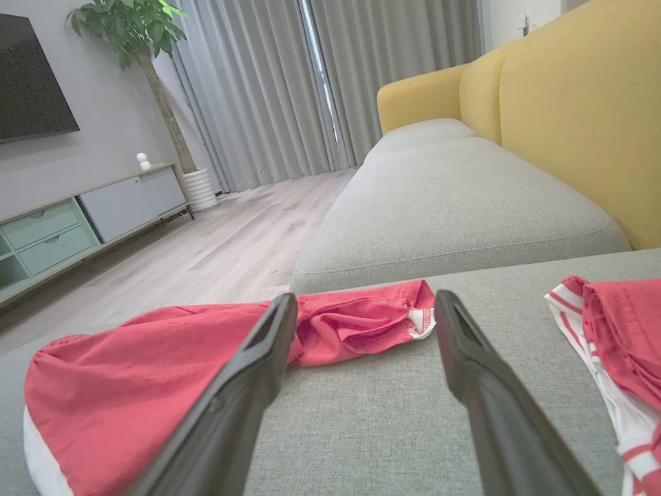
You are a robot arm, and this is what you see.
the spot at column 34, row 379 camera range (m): 0.29
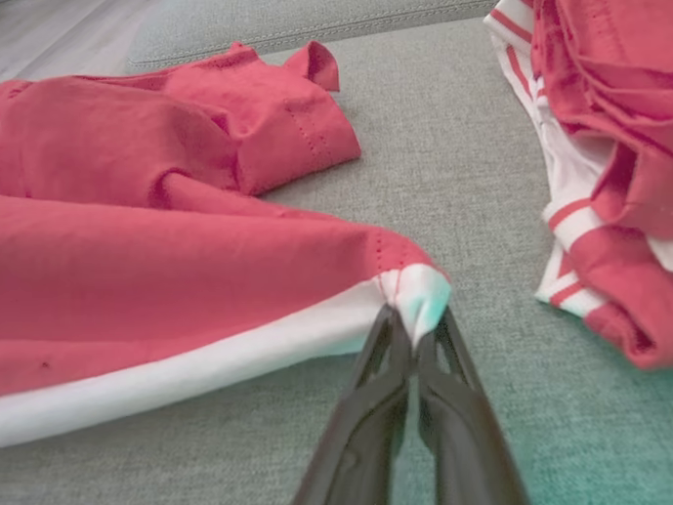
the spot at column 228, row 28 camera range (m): 0.49
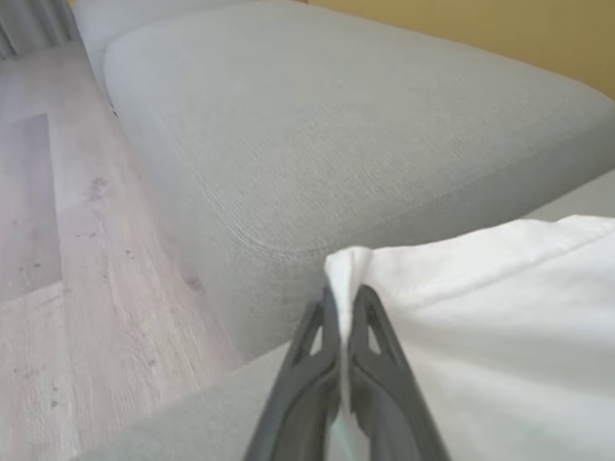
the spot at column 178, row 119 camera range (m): 0.66
